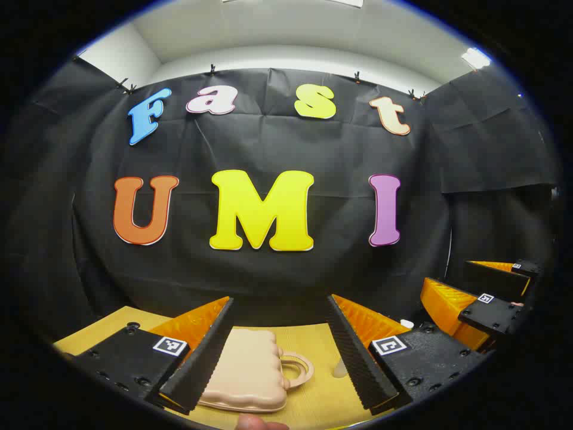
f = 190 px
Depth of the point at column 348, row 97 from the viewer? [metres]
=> 0.638 metres or so.
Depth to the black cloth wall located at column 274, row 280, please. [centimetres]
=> I'd estimate 55.5 centimetres.
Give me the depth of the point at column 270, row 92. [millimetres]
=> The camera is 619 millimetres from the point at column 270, row 92.
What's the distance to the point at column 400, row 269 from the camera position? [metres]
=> It's about 0.601 metres away.
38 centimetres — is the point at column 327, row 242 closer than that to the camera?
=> no
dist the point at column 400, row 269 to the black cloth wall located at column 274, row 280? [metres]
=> I'd say 0.473 metres.
